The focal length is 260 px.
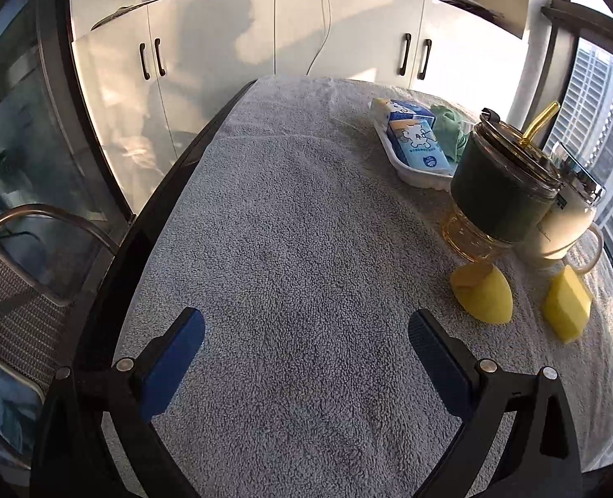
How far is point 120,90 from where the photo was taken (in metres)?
0.566

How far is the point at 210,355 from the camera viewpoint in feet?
0.468

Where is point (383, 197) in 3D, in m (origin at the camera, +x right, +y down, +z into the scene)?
(0.074, -0.049, 0.234)

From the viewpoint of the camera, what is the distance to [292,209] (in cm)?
22.4

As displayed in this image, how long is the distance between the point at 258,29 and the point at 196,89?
26.5 cm

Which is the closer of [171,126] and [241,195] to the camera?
[241,195]

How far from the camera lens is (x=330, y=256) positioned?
0.193 metres

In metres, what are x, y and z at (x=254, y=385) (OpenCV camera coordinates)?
(-0.031, 0.081, 0.134)

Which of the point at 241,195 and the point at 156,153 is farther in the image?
the point at 156,153

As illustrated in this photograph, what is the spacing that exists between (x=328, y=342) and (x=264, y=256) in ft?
0.264

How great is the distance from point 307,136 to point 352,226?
156 millimetres

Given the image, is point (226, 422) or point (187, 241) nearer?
point (226, 422)

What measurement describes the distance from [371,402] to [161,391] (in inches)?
4.55

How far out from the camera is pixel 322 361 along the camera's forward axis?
0.145m

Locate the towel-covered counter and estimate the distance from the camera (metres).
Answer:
(291, 232), 0.207 metres

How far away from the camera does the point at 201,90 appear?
0.613m

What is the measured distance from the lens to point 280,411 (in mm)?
125

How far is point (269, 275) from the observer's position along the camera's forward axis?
17.9cm
